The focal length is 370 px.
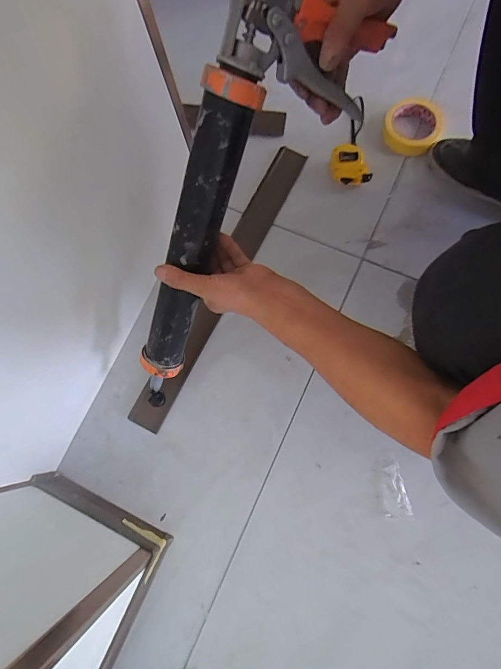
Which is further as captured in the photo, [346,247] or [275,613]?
[346,247]

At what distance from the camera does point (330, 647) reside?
533 mm

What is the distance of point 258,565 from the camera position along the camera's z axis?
1.850 feet

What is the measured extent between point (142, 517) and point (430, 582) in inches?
17.52

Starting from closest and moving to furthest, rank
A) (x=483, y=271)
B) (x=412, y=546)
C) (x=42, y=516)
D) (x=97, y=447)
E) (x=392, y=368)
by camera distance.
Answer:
(x=483, y=271) → (x=392, y=368) → (x=42, y=516) → (x=412, y=546) → (x=97, y=447)

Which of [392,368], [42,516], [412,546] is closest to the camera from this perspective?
[392,368]

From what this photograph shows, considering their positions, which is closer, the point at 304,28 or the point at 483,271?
the point at 483,271

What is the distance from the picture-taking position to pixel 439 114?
69.4cm

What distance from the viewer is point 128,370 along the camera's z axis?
2.112 ft

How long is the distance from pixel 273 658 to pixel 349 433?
33.8cm

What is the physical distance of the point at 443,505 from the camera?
21.91 inches

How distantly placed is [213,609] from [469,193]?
831mm

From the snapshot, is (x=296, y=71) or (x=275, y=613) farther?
(x=275, y=613)

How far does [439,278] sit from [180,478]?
49.6cm

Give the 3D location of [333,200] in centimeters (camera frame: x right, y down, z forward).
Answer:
(15.4, -24.9, 69.1)

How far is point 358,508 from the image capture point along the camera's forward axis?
0.57m

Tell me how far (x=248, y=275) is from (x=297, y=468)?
338mm

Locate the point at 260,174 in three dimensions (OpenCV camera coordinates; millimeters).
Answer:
(20, -311, 721)

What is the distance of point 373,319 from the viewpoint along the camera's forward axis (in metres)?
0.64

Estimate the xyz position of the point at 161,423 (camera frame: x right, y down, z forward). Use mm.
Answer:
(-149, 148, 618)

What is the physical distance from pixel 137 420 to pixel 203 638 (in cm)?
33.5

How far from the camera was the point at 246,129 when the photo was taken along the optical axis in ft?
1.21

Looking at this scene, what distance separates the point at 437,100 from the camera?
72.7 centimetres
